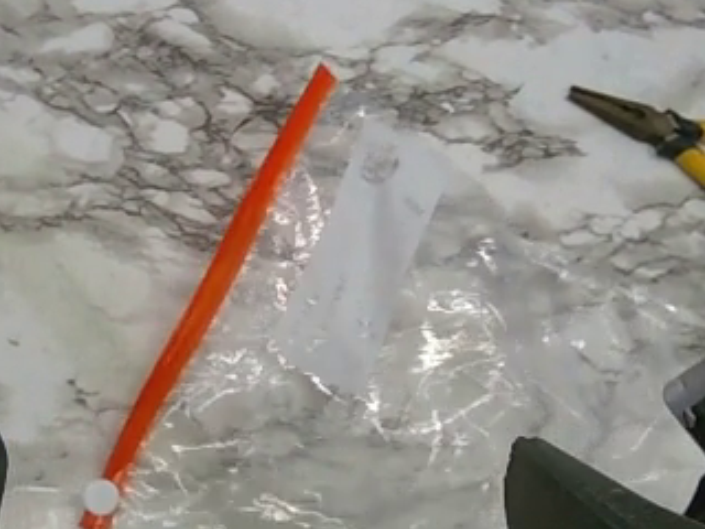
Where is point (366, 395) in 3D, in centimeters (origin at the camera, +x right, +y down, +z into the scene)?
(0.7, 6.7, 43.8)

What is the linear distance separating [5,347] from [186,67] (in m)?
0.189

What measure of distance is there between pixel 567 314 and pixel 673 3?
0.887 feet

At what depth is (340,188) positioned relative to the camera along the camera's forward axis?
1.590 feet

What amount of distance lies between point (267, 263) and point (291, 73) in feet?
0.401

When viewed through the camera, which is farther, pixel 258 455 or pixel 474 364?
pixel 474 364

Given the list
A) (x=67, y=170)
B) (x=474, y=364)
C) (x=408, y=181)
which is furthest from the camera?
(x=408, y=181)

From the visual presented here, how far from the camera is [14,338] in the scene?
39.2cm

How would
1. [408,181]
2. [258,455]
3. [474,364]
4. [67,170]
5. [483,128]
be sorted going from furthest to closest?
1. [483,128]
2. [408,181]
3. [474,364]
4. [67,170]
5. [258,455]

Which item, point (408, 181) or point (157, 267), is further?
point (408, 181)

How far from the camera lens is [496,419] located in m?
0.456

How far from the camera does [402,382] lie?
0.447 metres

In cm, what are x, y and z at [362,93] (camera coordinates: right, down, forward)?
(0.5, -9.8, 51.6)

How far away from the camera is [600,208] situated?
0.538 metres

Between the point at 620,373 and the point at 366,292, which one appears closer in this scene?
the point at 366,292

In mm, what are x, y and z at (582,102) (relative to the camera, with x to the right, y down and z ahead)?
(143, -100, 565)

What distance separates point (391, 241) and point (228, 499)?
0.556 feet

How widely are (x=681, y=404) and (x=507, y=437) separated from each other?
20.7 cm

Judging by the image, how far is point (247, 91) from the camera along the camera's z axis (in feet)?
1.614

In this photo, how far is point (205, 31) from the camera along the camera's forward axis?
0.500 metres

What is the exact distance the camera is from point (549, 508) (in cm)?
12.3

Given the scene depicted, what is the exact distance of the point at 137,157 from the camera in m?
0.452

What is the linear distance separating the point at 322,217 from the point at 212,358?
10.3 centimetres
